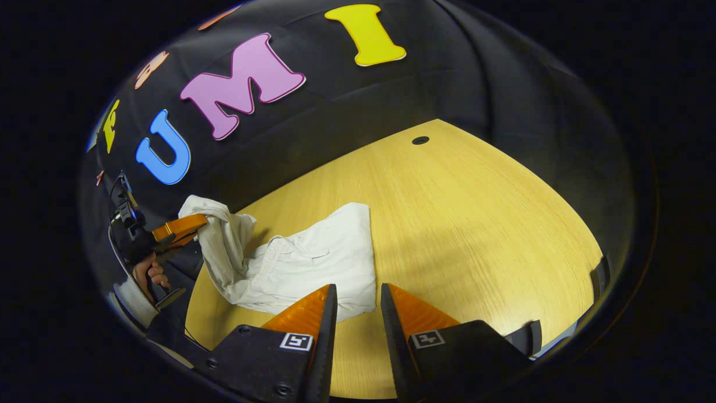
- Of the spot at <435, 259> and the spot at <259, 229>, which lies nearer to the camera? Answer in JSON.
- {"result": "spot at <435, 259>"}
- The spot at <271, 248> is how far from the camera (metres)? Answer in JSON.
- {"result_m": 0.383}
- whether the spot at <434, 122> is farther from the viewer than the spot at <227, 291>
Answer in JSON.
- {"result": true}
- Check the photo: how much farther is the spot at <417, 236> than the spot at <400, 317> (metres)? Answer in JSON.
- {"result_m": 0.188}
